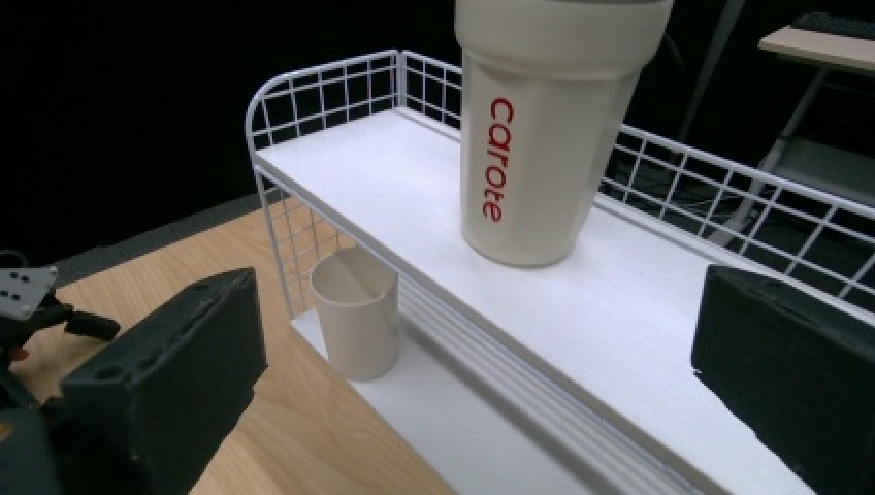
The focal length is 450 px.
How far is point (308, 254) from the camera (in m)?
0.56
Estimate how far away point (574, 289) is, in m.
0.24
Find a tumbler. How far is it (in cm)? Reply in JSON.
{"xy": [547, 124], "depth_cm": 19.1}
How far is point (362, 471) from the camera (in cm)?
35.4
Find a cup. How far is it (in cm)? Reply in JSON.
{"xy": [355, 314], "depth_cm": 34.2}
